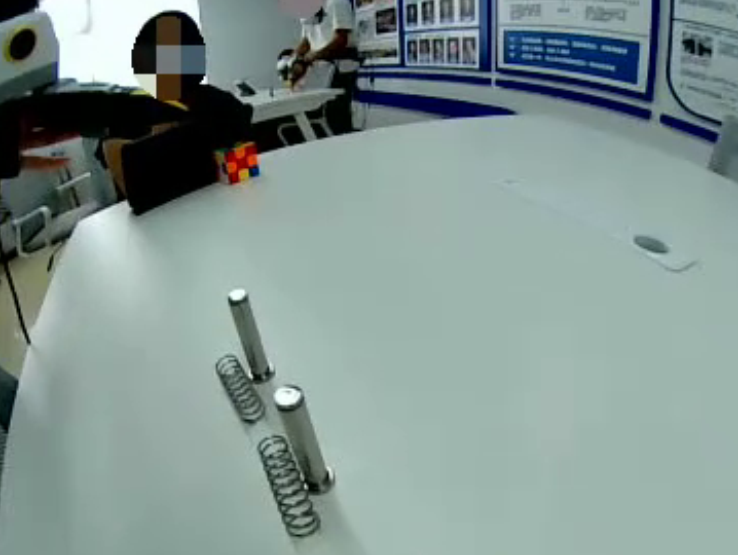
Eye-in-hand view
further back: point (79, 430) or the small coloured cube near (241, 163): the small coloured cube near (241, 163)
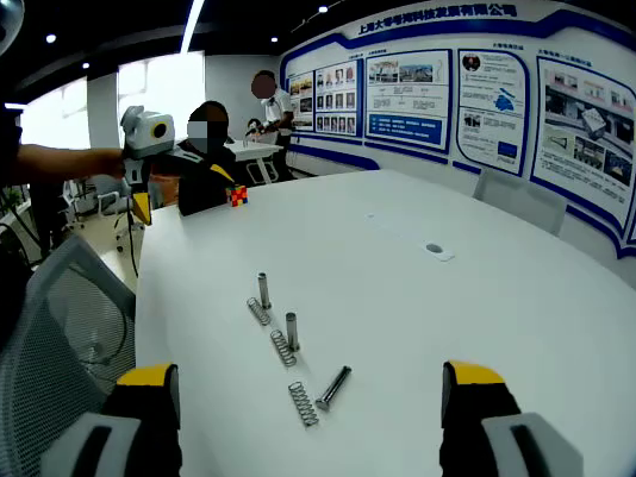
further back: the small coloured cube near (237, 196) or point (144, 240): the small coloured cube near (237, 196)
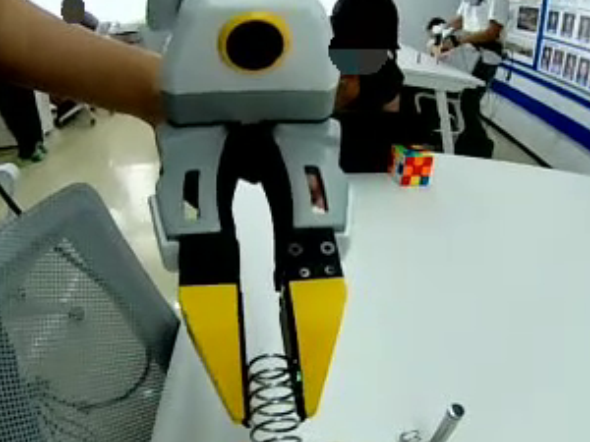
further back: point (526, 91) or the pin near (439, 439): point (526, 91)
